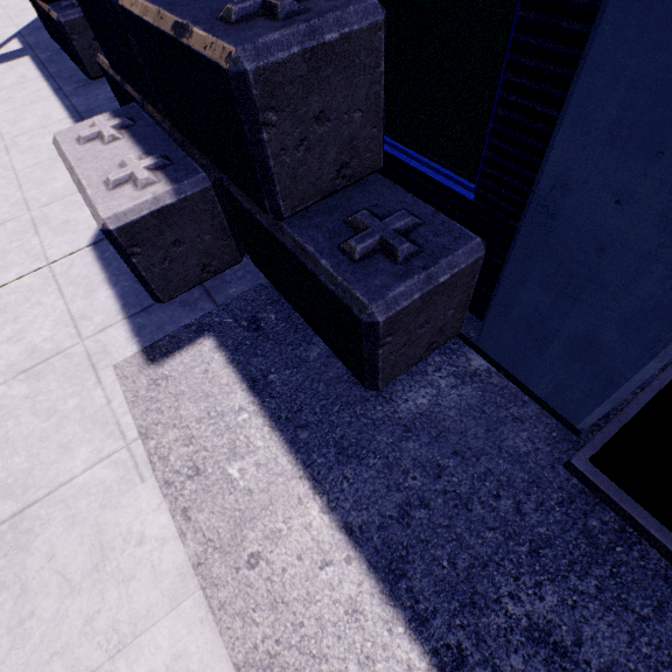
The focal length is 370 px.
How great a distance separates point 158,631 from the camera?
2302mm

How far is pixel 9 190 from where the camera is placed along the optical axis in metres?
5.16

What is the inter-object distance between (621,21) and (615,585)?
2760mm

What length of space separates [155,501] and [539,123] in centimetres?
346

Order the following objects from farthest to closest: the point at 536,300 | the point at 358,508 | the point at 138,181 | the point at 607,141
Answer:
1. the point at 138,181
2. the point at 358,508
3. the point at 536,300
4. the point at 607,141

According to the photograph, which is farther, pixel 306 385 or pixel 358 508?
pixel 306 385

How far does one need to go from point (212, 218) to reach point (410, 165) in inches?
68.4

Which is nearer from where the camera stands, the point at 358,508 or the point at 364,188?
the point at 358,508

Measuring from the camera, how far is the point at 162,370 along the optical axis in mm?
3344

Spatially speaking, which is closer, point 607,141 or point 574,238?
point 607,141

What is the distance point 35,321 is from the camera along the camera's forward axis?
3.74 m

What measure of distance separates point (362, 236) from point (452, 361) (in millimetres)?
1387

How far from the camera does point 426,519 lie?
245cm

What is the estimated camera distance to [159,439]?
296cm

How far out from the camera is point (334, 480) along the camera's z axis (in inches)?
104

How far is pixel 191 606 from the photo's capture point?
2.37 meters

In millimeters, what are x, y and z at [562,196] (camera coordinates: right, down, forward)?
(1107, -677, 1848)

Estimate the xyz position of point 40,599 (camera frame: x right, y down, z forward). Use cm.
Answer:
(-200, 178, 246)

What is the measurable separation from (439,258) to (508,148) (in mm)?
719

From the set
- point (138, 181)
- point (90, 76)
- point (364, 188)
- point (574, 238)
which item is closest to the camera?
point (574, 238)

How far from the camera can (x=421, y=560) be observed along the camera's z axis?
91.2 inches

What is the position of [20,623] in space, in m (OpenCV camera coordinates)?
(-2.10, 1.92, 2.42)

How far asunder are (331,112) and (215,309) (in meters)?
2.16
